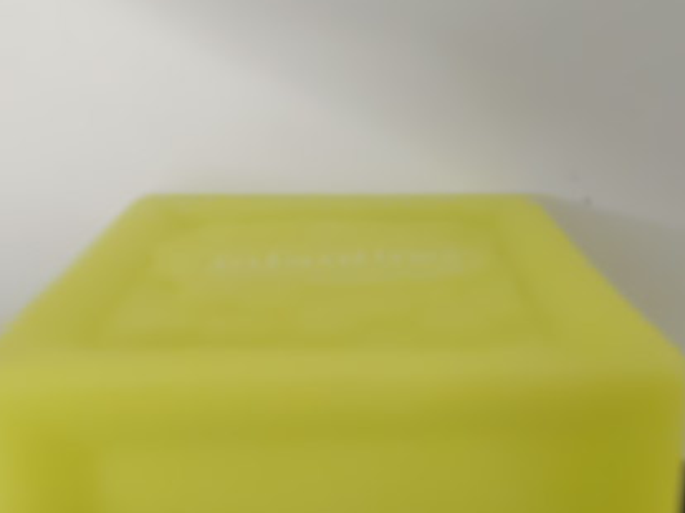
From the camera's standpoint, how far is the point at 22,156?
11.1 centimetres

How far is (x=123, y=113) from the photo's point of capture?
0.358 feet

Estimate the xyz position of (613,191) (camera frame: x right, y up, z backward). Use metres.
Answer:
(0.036, 0.009, -0.111)

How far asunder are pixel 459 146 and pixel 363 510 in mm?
58

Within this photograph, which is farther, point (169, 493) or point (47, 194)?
point (47, 194)

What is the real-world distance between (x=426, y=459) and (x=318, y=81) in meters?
0.058

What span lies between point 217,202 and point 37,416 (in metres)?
0.053

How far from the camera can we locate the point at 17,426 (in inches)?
2.47

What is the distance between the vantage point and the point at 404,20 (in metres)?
0.106

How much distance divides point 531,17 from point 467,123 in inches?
0.60

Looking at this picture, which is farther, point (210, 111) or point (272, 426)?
point (210, 111)

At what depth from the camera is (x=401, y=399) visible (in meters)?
0.063

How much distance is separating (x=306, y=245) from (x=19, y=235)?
0.044m

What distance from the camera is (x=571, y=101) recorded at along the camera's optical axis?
0.108 metres

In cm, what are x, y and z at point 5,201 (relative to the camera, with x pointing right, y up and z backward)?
(-4.5, 0.7, -11.3)

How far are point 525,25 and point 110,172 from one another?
0.057m

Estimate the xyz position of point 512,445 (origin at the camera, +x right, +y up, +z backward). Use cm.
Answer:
(1.3, -1.5, -6.4)

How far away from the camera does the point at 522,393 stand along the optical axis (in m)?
0.063

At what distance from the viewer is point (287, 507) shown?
0.216 ft

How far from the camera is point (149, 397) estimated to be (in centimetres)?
6.2

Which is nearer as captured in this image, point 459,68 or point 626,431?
point 626,431
